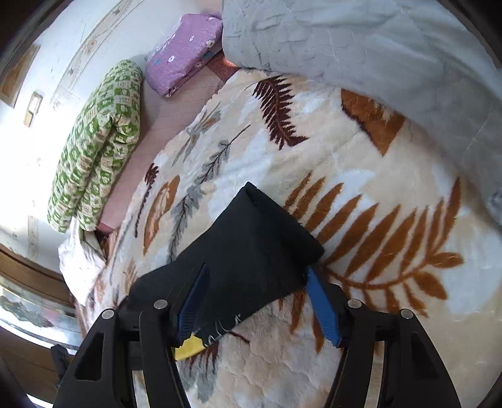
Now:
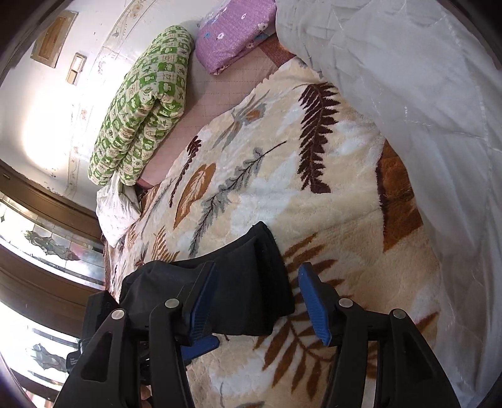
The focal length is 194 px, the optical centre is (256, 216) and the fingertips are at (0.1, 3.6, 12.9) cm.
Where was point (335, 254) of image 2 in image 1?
[339, 179]
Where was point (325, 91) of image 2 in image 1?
[275, 80]
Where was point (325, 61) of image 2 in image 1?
[276, 42]
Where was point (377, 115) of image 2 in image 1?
[330, 58]
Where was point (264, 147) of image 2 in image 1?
[229, 137]
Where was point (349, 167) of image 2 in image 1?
[317, 117]
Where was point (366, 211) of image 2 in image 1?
[349, 136]
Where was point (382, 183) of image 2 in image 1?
[353, 114]
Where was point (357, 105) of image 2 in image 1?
[310, 67]
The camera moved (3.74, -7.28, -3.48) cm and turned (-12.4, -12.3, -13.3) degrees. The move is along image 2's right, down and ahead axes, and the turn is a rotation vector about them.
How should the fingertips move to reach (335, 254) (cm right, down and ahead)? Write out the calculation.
Match in image 1: (339, 179)
Lens distortion: small
Without the rotation = (339, 179) rotated by (12.4, 12.3, 13.3) degrees = (415, 155)
Disparity in y = 155 - 254 = -99 px
Pixels from centre = 155 - 216 = -61 px
Depth = (focal length * move down - pixels from centre * move ahead) / disparity = (194 * (-7.28) - (-61) * (-3.48)) / (-99) = (-1412.32 - 212.28) / (-99) = -1624.6 / (-99) = 16.4 cm
Right of the camera: about 7.2 cm
Down from the camera: about 3.5 cm
From the fingertips = (right, down, depth) - fingertips = (7.2, 3.5, 16.4) - (0.1, 3.6, 12.9) = (7.1, -0.1, 3.5) cm
Would the fingertips close on that exact spot? no
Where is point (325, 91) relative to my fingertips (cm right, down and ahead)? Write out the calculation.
Match in image 1: (275, 80)
Lens distortion: too large to triangulate
Depth: about 22.8 cm
Right of the camera: about 10.1 cm
Down from the camera: about -18.3 cm
From the fingertips = (right, down, depth) - fingertips = (10.1, -18.3, 22.8) - (0.1, 3.6, 12.9) = (10.0, -21.9, 9.9) cm
Would the fingertips close on that exact spot? no
